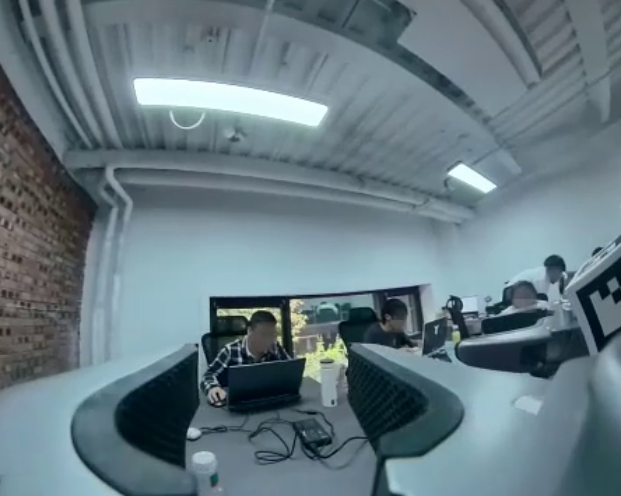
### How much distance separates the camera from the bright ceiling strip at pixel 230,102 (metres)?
~1.01 m

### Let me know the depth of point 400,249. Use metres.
~3.48 m

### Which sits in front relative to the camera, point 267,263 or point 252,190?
point 252,190

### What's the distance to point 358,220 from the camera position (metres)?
~3.21 m

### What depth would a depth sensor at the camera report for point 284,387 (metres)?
~0.88 m

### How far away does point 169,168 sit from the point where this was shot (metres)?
~1.45 m

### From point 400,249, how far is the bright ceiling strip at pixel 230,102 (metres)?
~3.26 m

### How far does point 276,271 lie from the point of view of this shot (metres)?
~2.39 m

